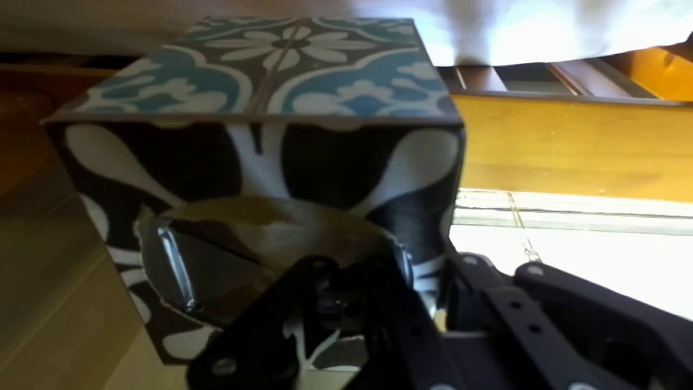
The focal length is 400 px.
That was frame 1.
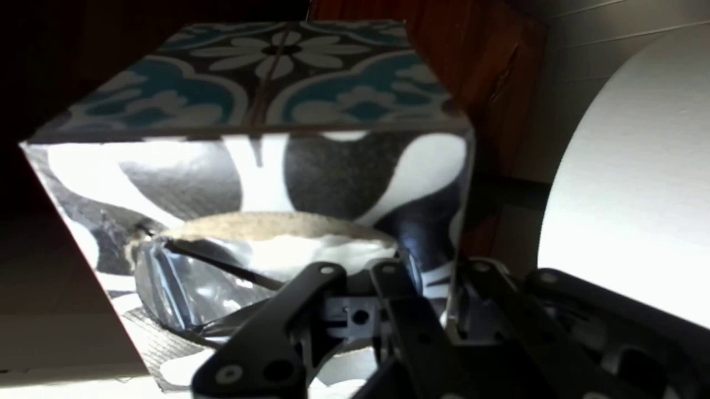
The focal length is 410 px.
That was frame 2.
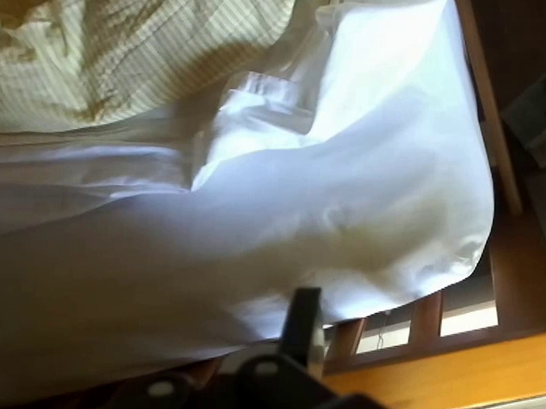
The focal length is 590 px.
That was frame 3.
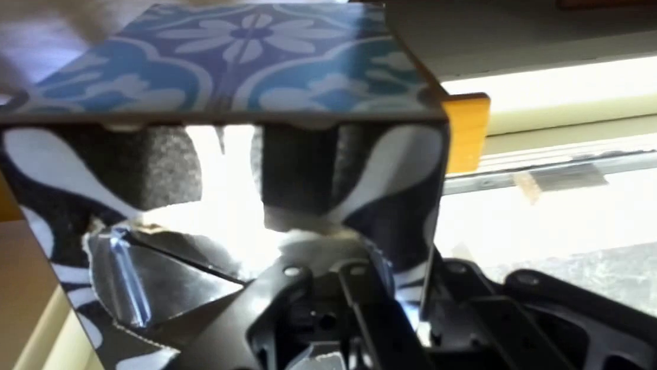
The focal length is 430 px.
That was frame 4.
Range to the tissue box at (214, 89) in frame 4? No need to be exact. 11 cm
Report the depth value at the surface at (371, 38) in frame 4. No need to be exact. 15 cm
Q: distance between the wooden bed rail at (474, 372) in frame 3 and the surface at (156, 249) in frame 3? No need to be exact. 39 cm
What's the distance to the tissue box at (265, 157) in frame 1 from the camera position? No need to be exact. 11 cm
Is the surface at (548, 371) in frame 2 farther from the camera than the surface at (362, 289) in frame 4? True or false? false
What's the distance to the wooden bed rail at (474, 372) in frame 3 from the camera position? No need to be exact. 52 cm
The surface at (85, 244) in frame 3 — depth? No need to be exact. 76 cm
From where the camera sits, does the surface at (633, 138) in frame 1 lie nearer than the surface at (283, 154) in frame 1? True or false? false
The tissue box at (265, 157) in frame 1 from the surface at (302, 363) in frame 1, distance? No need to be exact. 5 cm
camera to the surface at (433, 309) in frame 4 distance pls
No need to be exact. 13 cm
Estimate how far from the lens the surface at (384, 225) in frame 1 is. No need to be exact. 12 cm
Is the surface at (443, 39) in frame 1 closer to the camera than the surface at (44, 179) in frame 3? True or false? true
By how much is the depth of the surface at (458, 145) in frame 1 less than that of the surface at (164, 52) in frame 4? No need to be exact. 4 cm
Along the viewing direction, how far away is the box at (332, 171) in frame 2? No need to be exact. 11 cm
